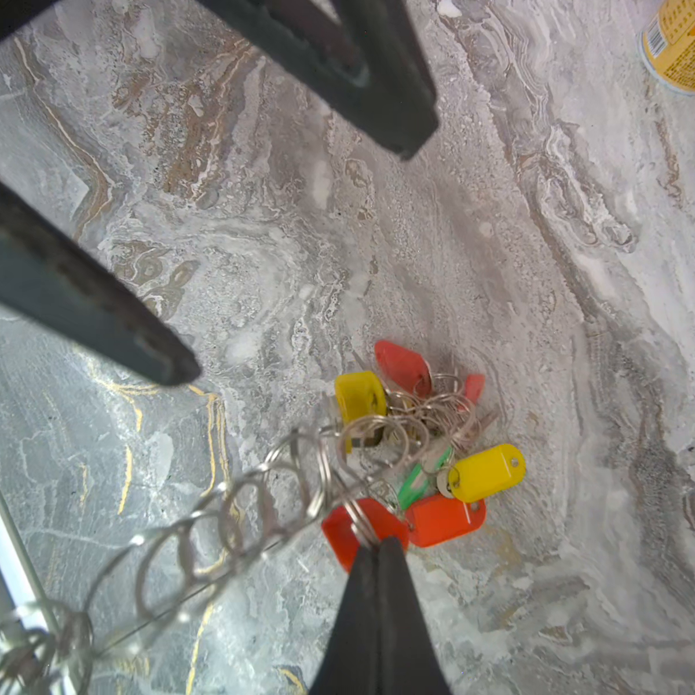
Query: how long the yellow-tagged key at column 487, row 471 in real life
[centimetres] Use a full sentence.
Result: The length of the yellow-tagged key at column 487, row 471 is about 4.2 centimetres.
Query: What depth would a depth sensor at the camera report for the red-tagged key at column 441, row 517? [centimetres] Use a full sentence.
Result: The estimated depth of the red-tagged key at column 441, row 517 from the camera is 20.0 centimetres.
